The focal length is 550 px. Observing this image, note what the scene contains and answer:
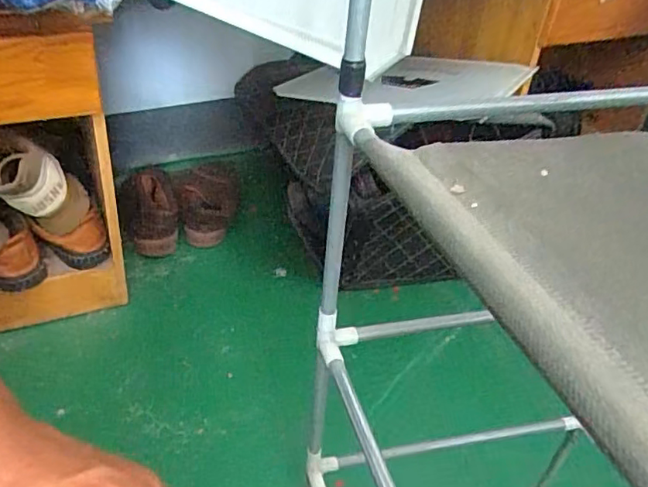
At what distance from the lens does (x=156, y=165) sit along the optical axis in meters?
1.264

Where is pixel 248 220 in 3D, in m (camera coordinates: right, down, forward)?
(-0.149, -0.046, 1.051)

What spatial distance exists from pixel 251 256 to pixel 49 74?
51.7 centimetres

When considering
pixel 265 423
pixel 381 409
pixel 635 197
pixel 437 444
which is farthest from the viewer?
pixel 381 409

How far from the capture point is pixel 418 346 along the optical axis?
33.76 inches

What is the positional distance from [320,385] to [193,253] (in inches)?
24.95

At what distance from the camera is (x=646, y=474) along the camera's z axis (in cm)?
13.6

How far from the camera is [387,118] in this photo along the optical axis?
0.289m

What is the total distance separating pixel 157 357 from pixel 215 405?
142mm

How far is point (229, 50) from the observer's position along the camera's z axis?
3.757 ft

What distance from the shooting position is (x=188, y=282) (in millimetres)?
987

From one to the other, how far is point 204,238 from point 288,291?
8.01 inches

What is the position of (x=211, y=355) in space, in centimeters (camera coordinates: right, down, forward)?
(-17.7, 17.2, 84.2)

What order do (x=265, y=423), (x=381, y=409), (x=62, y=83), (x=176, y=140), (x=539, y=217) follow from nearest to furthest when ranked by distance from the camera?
(x=539, y=217) → (x=62, y=83) → (x=265, y=423) → (x=381, y=409) → (x=176, y=140)

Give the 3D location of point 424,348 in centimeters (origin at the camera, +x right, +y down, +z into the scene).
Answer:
(14.1, 15.3, 85.4)

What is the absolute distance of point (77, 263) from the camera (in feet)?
2.651

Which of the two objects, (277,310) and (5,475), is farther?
(277,310)

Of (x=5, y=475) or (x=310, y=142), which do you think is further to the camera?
(x=310, y=142)

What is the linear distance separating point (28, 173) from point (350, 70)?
0.637 metres

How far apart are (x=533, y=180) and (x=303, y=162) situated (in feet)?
2.464

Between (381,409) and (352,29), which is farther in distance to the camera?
(381,409)

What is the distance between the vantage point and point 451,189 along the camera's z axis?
0.241 m

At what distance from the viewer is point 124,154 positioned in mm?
1237
